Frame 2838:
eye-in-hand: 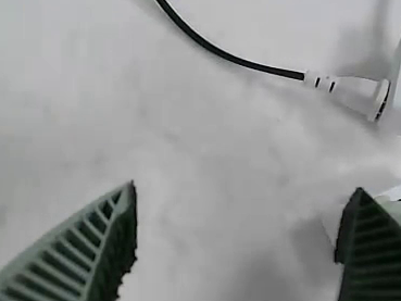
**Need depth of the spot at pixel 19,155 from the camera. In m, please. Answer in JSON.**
{"answer_m": 0.234}

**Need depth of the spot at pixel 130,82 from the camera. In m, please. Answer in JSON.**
{"answer_m": 0.250}

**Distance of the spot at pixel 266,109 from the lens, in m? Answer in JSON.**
{"answer_m": 0.250}

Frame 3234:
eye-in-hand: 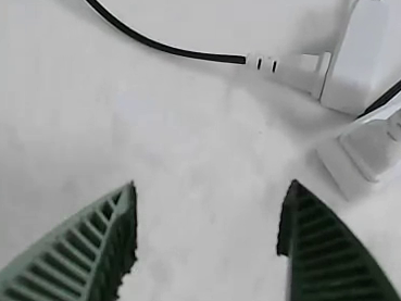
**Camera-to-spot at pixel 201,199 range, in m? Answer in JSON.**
{"answer_m": 0.219}

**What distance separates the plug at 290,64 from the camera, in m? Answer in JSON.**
{"answer_m": 0.231}

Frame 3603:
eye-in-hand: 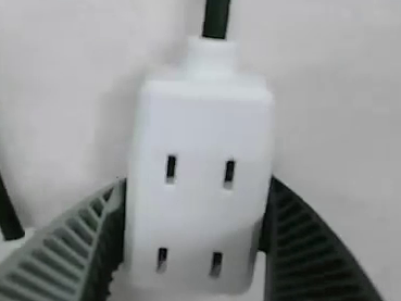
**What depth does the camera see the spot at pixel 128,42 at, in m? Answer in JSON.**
{"answer_m": 0.132}

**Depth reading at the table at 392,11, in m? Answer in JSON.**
{"answer_m": 0.123}

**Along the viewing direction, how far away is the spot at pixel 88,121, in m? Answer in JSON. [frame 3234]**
{"answer_m": 0.230}

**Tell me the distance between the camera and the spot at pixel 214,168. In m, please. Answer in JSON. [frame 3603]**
{"answer_m": 0.111}

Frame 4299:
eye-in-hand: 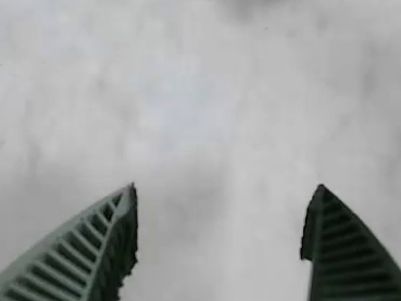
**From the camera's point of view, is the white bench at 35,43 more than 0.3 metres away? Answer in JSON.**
{"answer": false}

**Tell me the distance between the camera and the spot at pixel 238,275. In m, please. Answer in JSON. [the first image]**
{"answer_m": 0.224}

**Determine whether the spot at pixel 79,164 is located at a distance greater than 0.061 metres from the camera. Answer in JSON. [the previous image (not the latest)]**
{"answer": true}

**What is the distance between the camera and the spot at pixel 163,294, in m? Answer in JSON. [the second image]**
{"answer_m": 0.203}

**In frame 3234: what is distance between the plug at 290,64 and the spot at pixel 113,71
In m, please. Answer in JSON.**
{"answer_m": 0.086}

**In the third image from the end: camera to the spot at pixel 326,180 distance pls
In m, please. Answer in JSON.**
{"answer_m": 0.226}

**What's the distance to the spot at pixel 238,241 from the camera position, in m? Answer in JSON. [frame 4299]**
{"answer_m": 0.157}

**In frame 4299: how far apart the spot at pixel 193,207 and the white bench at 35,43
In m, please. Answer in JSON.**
{"answer_m": 0.085}

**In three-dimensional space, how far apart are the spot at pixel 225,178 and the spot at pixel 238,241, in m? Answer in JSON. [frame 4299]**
{"answer_m": 0.020}

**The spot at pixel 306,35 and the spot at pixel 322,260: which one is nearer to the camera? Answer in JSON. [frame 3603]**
{"answer": "spot at pixel 322,260"}

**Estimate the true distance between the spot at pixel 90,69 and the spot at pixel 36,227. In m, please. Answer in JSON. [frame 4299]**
{"answer_m": 0.058}

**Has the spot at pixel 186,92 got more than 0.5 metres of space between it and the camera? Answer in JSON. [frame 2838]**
{"answer": false}

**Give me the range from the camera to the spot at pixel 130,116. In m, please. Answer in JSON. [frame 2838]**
{"answer_m": 0.244}

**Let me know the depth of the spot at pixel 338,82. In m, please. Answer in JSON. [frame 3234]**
{"answer_m": 0.217}

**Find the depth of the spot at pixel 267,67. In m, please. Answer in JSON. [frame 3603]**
{"answer_m": 0.131}

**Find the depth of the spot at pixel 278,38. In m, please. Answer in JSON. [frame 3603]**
{"answer_m": 0.127}

